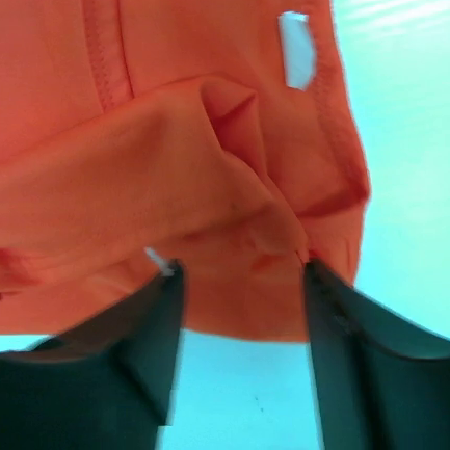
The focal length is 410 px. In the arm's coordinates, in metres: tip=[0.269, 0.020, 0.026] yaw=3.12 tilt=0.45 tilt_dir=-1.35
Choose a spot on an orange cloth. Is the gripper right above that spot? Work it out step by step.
Orange cloth: pixel (107, 112)
Going straight down, the gripper lands at: (247, 234)
Offset right in the image ≈ -0.056 m
Offset up in the image ≈ 0.050 m
Image right, in the arm's axes = (cos(yaw), sin(yaw)) = (cos(3.12), sin(3.12)) = (-1.000, 0.022)
Image up, in the arm's axes = (-sin(yaw), cos(yaw)) = (-0.022, -1.000)
Move = offset right × image right + offset up × image up = -0.056 × (-1.000, 0.022) + 0.050 × (-0.022, -1.000) = (0.055, -0.051) m
Target = tip + move = (0.269, 0.020) + (0.055, -0.051) = (0.324, -0.031) m
Distance to move = √(0.055² + (-0.051)²) = 0.075 m
Lined up (within 0.02 m)? 0.075 ≥ 0.02, so no
